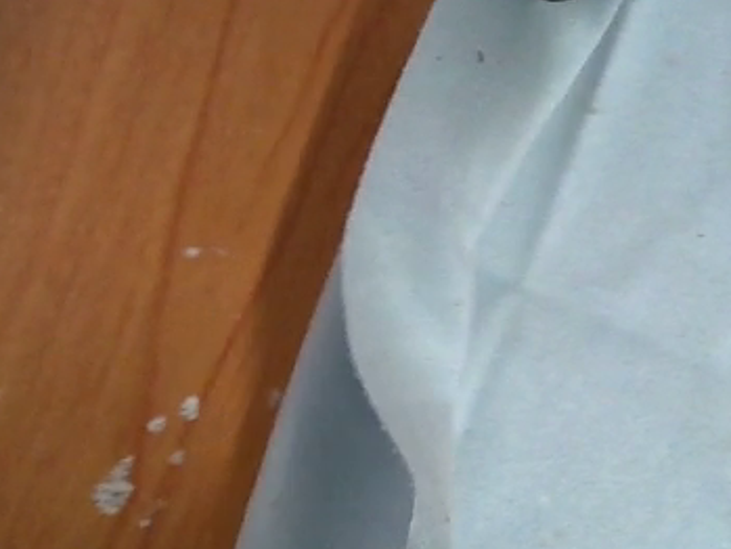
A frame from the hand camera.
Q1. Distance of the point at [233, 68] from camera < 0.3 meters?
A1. Yes.

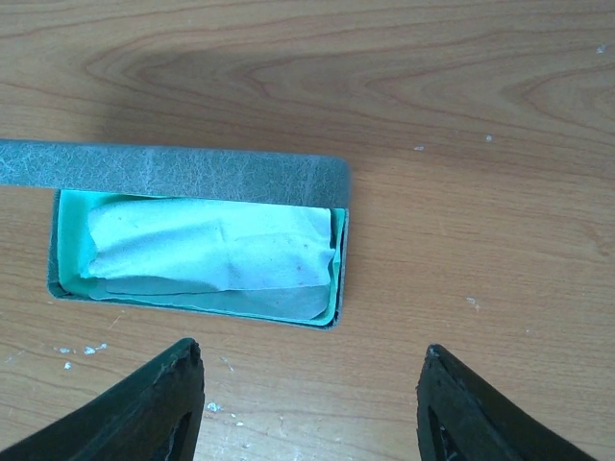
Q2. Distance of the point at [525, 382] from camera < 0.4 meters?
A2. Yes.

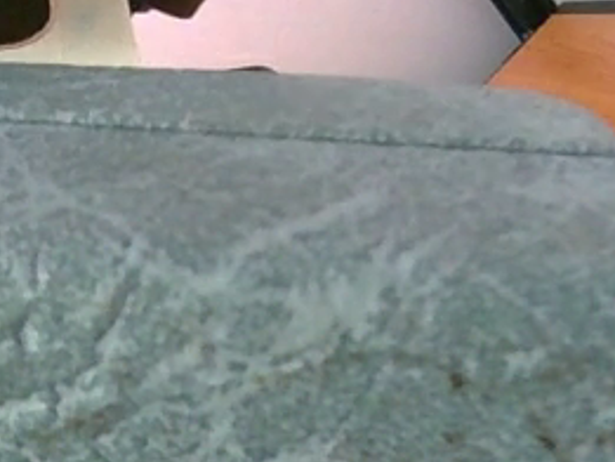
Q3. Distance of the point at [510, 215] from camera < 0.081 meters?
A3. Yes.

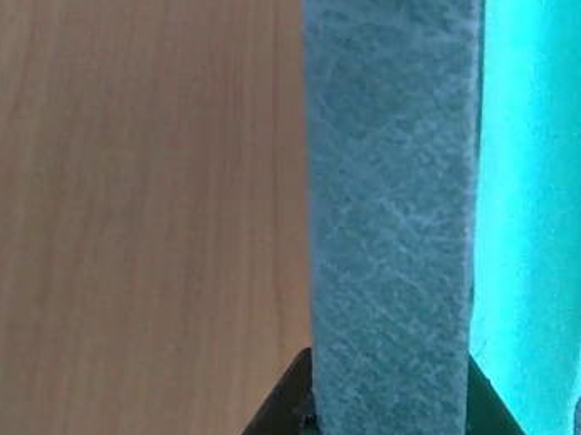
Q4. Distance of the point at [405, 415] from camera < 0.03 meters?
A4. No.

